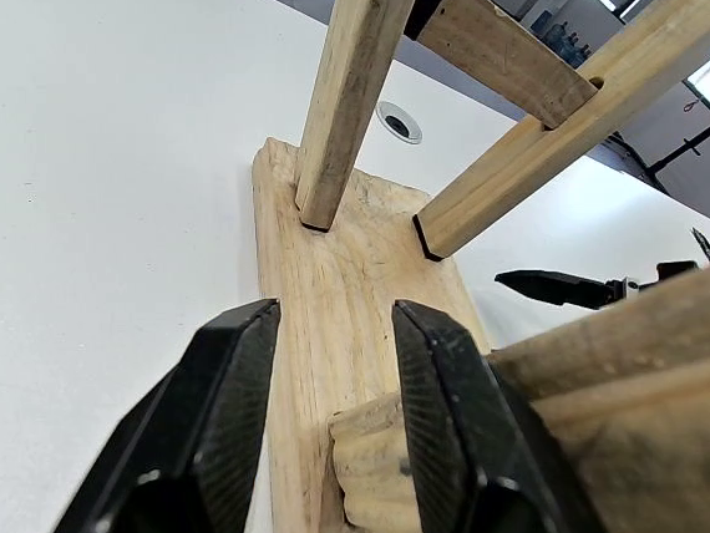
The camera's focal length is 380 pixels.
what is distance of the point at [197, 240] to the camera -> 19.3 cm.
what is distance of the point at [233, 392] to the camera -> 6.3 cm.
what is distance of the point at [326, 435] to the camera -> 14.7 cm.
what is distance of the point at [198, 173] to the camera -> 21.8 cm.
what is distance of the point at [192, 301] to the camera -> 17.5 cm.
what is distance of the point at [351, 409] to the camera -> 14.6 cm.
